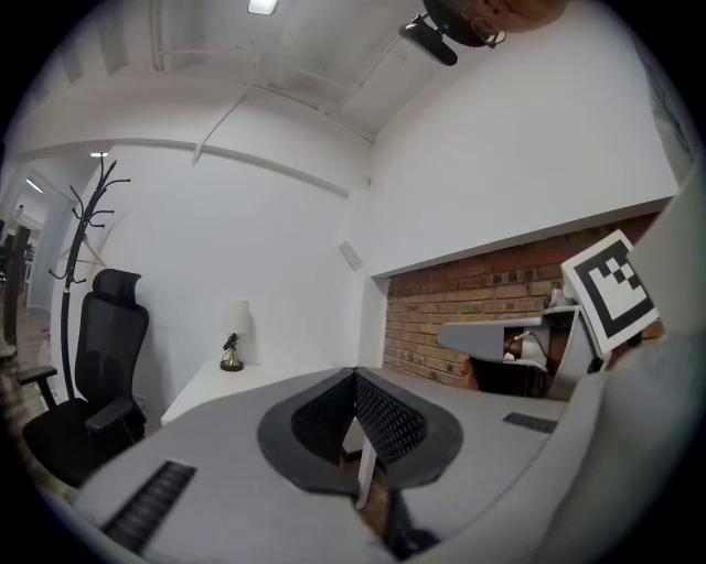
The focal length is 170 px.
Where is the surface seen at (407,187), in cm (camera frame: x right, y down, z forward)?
(37.0, -66.9, 105.6)

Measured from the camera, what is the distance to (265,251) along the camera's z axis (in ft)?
3.44

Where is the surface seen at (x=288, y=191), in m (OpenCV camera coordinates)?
(-0.538, -0.738, 1.194)

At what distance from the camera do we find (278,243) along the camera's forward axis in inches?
43.39

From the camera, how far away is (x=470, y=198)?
65.0cm

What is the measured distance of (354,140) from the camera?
5.176 ft

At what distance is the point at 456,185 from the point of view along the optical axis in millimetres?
725

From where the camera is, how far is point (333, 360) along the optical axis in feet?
3.81

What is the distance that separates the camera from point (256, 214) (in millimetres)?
1046

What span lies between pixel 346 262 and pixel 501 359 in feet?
4.24

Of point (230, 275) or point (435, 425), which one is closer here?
point (435, 425)

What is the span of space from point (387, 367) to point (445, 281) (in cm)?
70.7

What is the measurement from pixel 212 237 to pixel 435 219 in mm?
1374

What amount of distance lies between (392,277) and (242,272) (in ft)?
3.52

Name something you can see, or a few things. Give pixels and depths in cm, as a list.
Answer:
- small lamp (234, 337): 78.7 cm

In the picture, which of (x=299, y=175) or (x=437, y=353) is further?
(x=299, y=175)

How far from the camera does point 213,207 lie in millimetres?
893

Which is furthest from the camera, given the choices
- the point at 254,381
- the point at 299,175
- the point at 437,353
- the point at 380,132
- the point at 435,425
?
the point at 380,132
